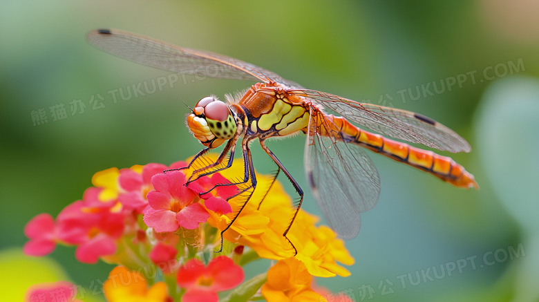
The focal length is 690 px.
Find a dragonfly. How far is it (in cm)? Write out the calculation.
Location: (300, 115)
Endpoints: (87, 37), (477, 186)
Size in the image = sqrt((477 - 87)^2 + (186 - 37)^2) = 417 px
Physical size ≈ 5.0 cm
Distance from the camera = focal length * physical size / size in the image = 690 * 5.0 / 417 = 8.3 cm
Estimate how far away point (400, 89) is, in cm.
11.6
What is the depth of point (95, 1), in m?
0.11
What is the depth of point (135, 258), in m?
0.07
